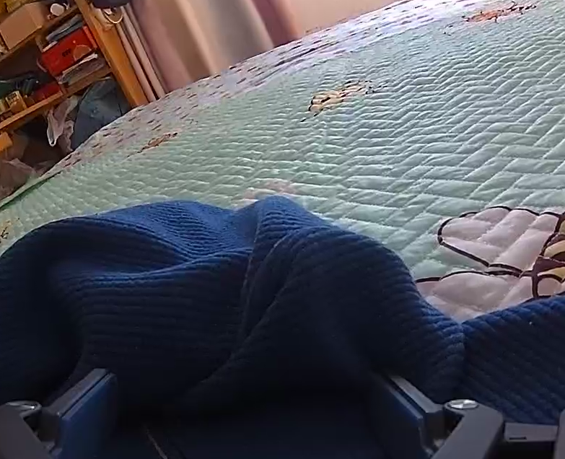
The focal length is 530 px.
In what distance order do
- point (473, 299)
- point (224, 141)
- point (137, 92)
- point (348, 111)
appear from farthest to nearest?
point (137, 92)
point (224, 141)
point (348, 111)
point (473, 299)

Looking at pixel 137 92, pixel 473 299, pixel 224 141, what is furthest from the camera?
pixel 137 92

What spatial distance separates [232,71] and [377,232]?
1.434 metres

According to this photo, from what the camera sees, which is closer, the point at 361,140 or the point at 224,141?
the point at 361,140

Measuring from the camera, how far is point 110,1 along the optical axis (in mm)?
2247

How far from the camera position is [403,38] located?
30.96 inches

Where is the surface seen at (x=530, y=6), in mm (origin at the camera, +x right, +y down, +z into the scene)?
(349, -312, 651)

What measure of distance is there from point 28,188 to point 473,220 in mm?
1119

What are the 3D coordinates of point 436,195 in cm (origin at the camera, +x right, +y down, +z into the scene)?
(7.8, -1.8, 26.7)

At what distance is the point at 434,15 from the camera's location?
3.249 feet

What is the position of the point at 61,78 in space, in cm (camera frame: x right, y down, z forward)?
(-103.4, -72.7, 234.1)

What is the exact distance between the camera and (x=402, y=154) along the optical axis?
34.2 centimetres

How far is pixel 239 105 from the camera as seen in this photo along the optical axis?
85.9cm

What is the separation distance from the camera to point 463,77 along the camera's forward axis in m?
0.443

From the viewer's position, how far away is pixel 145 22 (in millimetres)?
2423

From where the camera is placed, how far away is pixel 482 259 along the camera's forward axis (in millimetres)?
194

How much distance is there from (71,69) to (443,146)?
7.816ft

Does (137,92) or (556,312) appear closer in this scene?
(556,312)

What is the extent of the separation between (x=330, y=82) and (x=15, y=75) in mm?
2311

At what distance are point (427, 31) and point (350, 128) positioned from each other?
0.413 meters

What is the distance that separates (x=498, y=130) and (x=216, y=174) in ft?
0.878

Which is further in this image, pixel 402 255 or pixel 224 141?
pixel 224 141

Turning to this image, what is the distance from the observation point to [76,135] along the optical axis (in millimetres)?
2434
